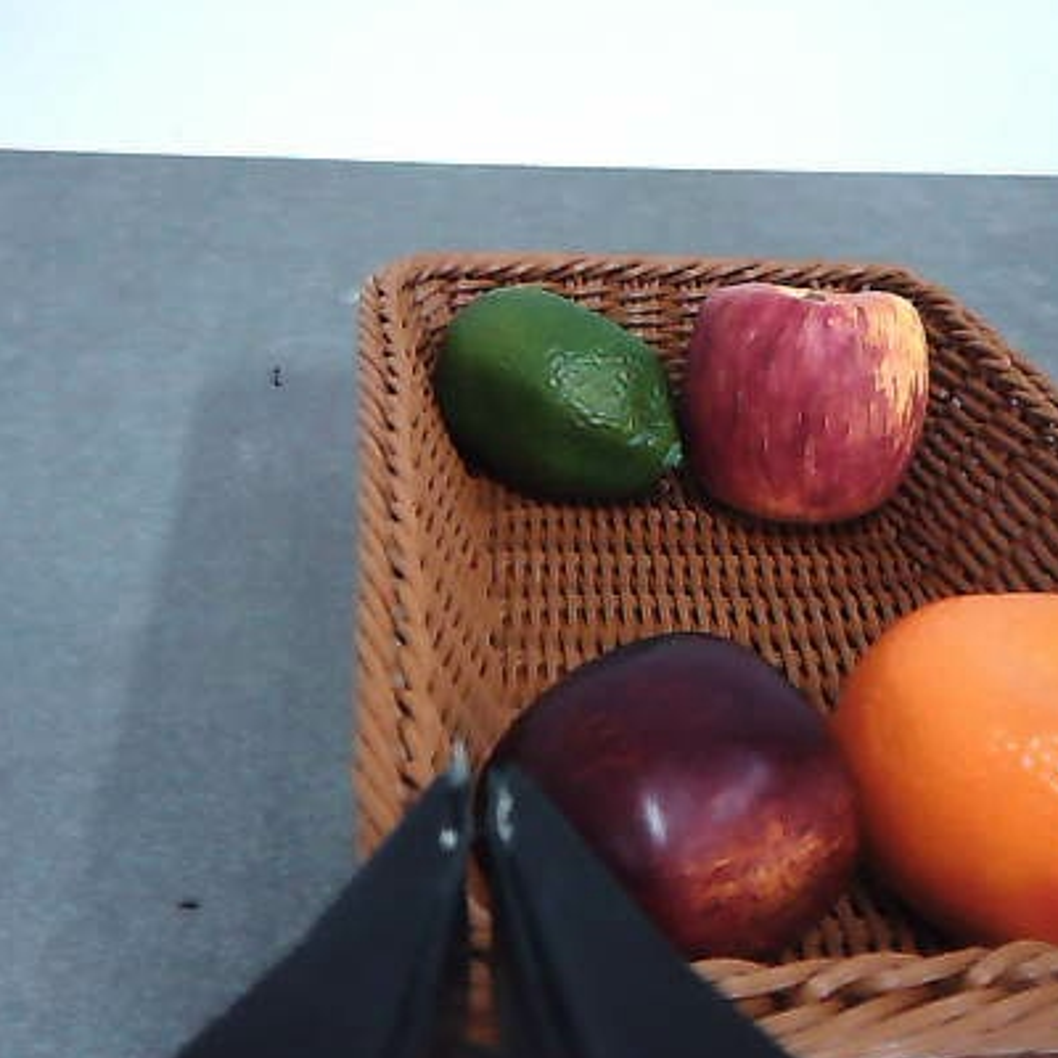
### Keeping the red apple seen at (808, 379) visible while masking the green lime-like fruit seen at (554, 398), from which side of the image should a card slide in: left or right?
left

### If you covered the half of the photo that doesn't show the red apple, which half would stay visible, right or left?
right

